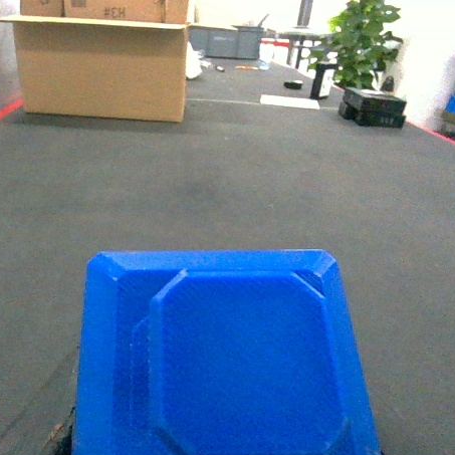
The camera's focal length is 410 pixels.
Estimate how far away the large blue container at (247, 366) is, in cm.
6.6
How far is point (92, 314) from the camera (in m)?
0.07
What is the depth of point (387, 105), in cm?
122.2
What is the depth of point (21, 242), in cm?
55.7
